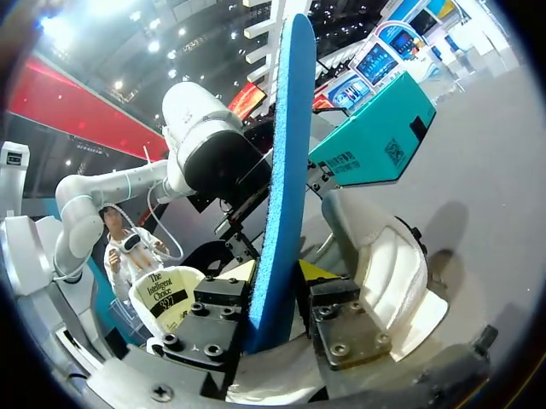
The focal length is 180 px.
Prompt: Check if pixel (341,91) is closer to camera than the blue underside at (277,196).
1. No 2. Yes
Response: 1

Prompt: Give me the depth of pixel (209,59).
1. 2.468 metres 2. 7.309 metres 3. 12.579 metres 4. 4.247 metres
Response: 4

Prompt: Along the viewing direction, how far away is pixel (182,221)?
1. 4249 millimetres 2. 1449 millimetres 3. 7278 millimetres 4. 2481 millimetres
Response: 4

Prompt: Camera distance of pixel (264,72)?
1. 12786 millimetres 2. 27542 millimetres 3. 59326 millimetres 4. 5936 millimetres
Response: 4

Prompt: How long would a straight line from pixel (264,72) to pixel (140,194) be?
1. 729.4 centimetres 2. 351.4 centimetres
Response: 1

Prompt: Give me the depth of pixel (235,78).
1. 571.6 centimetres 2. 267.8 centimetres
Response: 1

